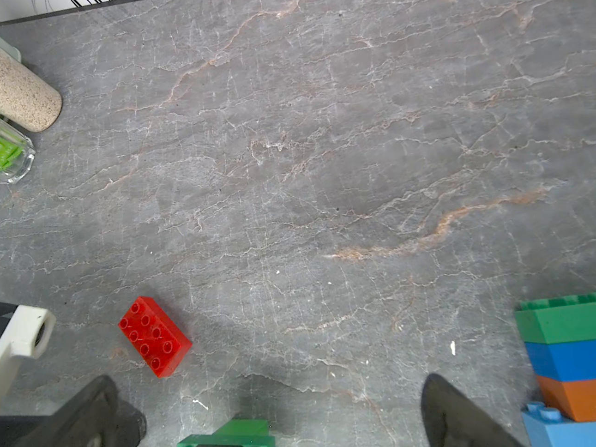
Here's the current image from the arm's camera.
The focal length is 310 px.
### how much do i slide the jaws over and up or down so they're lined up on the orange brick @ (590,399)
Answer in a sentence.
Lining the jaws up with the orange brick @ (590,399) requires a translation of 18.3 cm right and 8.1 cm down.

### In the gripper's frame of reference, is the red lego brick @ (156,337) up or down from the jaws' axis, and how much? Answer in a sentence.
In the end effector's frame, the vertical correction needed to align with the red lego brick @ (156,337) is 12.4 cm down.

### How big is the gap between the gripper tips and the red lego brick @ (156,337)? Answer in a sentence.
Distance from the claw tips to the red lego brick @ (156,337) is estimated at 20.7 cm.

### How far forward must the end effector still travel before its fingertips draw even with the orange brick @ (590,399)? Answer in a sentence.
In the gripper's forward direction, the gap from the tips to the orange brick @ (590,399) measures 5.3 cm.

